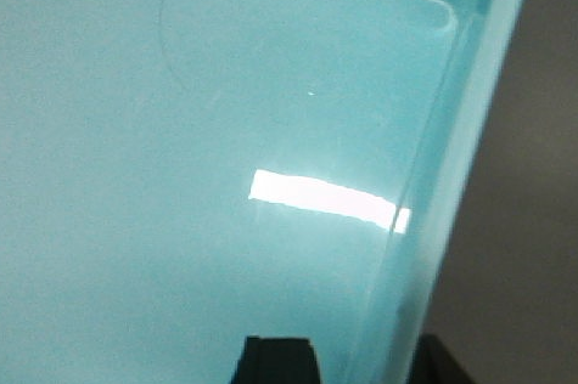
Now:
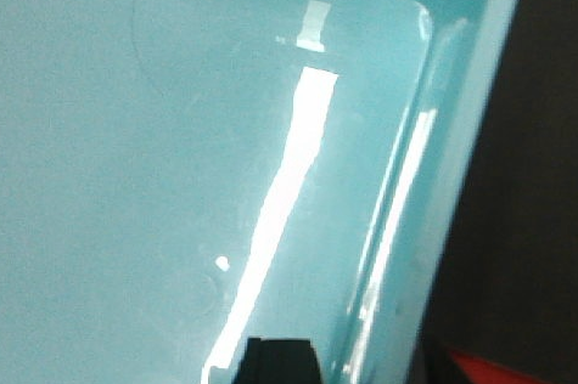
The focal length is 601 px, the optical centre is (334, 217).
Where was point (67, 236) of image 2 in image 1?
[79, 210]
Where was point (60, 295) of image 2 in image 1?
[72, 264]
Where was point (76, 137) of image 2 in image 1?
[88, 121]
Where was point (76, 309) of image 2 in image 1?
[86, 276]
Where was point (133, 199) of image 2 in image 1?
[140, 178]
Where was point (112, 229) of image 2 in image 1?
[121, 204]
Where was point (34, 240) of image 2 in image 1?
[50, 213]
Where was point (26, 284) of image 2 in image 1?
[41, 254]
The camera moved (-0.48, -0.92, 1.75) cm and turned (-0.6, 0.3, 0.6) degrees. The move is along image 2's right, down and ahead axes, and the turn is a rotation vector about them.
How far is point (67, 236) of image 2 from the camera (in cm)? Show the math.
Same point in image 1: (79, 210)
Lens distortion: small
With the camera's turn undone = (79, 210) rotated by (0.6, -0.3, -0.6) degrees = (75, 206)
Parallax in y = 206 - 236 = -30 px
Pixels from centre = 206 - 217 = -11 px
Depth = (focal length · move down - pixels from centre · move ahead) / parallax = (601 · (-0.92) - (-11) · 1.75) / (-30) = (-552.92 - (-19.25)) / (-30) = -533.67 / (-30) = 17.8 cm
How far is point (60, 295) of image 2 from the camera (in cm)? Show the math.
Same point in image 1: (72, 264)
Lens distortion: small
With the camera's turn undone = (72, 264) rotated by (0.6, -0.3, -0.6) degrees = (69, 261)
Parallax in y = 261 - 295 = -34 px
Pixels from centre = 261 - 217 = 44 px
Depth = (focal length · move down - pixels from centre · move ahead) / parallax = (601 · (-0.92) - 44 · 1.75) / (-34) = (-552.92 - 77) / (-34) = -629.92 / (-34) = 18.5 cm
